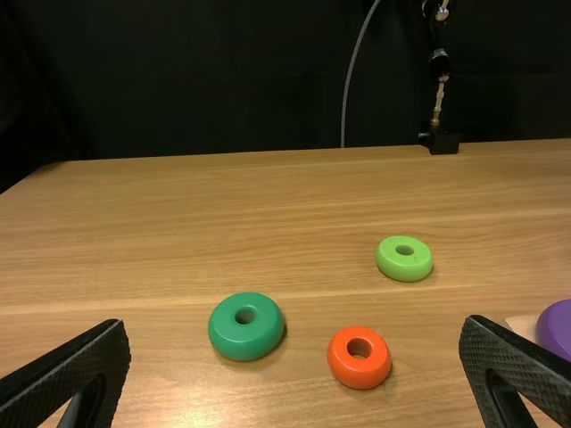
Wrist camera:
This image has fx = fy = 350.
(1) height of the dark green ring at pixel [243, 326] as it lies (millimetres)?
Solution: 21
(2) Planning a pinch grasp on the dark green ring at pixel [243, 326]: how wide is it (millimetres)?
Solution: 55
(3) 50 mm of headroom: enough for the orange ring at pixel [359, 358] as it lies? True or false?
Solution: true
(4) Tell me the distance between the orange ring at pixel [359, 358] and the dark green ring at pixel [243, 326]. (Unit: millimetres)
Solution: 86
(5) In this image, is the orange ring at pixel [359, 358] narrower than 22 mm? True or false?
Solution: false
